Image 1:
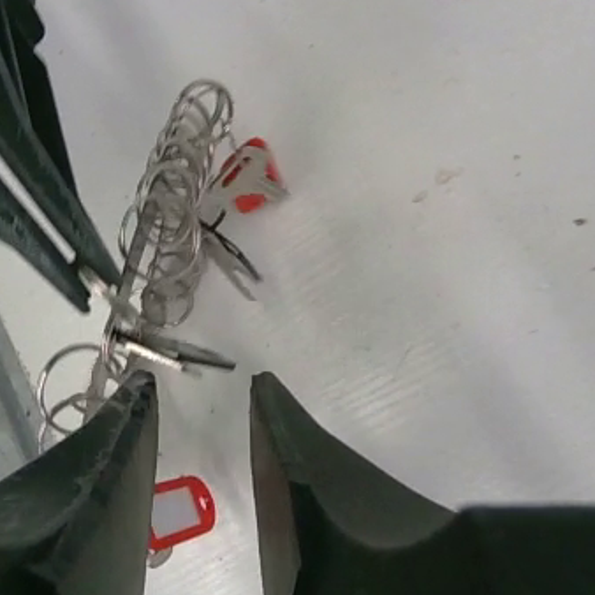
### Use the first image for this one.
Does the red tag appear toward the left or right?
Left

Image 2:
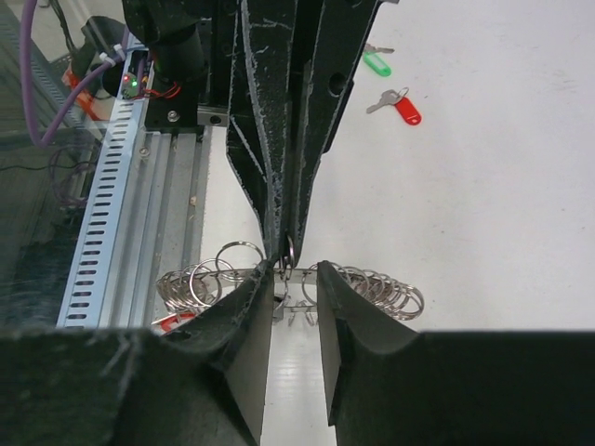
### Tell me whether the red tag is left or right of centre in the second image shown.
Right

